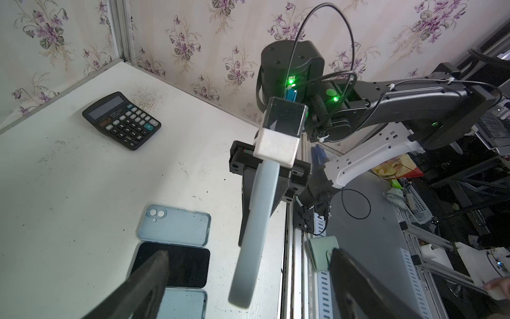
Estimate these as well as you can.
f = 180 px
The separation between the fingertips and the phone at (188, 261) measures 0.360 meters.
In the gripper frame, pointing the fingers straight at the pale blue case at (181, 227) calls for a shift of 0.161 meters to the left and 0.240 meters down.
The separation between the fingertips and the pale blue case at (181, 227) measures 0.382 meters.
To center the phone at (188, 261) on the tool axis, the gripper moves 0.132 meters to the left and 0.275 meters down.
